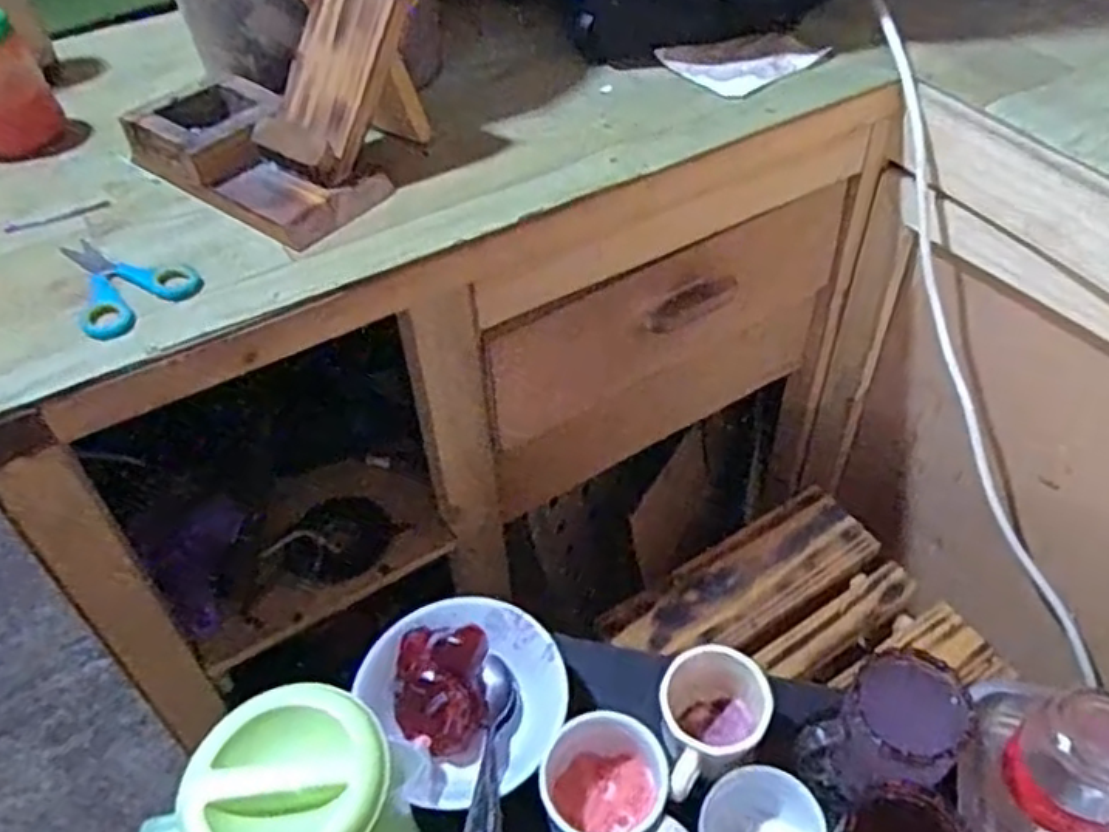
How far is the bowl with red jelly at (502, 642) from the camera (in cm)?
66.9
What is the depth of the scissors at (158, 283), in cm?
60.5
